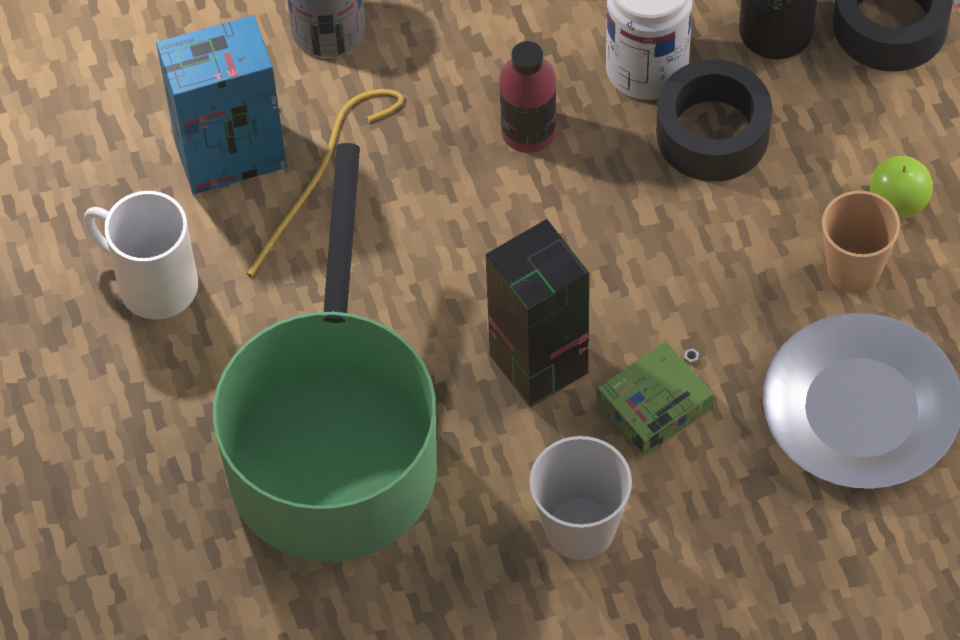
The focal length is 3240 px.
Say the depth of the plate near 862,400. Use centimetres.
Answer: It's about 302 cm away.
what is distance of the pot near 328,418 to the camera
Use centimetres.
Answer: Its depth is about 302 cm.
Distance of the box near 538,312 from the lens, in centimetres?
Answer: Around 288 cm.
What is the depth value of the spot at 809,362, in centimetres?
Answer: Close to 303 cm.
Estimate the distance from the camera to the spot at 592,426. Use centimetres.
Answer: Around 302 cm.
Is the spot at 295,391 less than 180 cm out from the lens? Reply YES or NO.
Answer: NO.
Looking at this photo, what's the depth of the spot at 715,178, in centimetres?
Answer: About 314 cm from the camera.
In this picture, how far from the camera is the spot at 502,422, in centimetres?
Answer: That's 302 cm.
